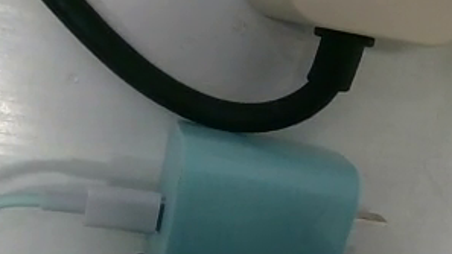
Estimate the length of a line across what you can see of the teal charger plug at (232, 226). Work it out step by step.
True size: about 4.2 cm
Endpoints: (162, 213), (345, 248)
Size in pixels = sqrt((345 - 162)^2 + (248 - 213)^2) = 186 px
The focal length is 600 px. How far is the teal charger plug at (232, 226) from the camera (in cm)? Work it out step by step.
Depth = focal length * true size / size in pixels = 600 * 4.2 / 186 = 13.5 cm
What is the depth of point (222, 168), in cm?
12.7
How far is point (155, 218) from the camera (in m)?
0.133
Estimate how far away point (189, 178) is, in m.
0.125
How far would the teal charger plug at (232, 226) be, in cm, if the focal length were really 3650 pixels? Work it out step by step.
Depth = focal length * true size / size in pixels = 3650 * 4.2 / 186 = 82.4 cm
